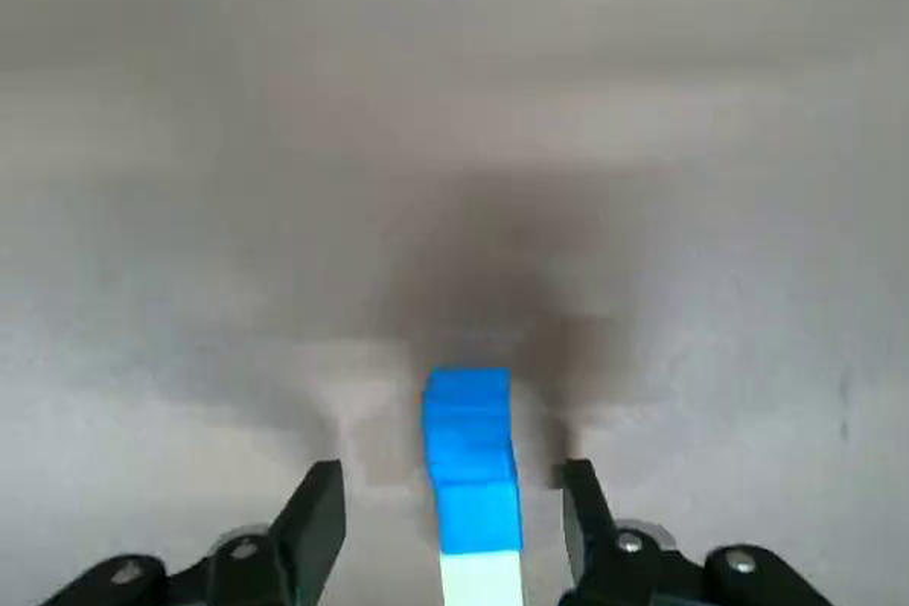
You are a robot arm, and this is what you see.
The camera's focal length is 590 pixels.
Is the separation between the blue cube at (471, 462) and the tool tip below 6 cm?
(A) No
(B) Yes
(B)
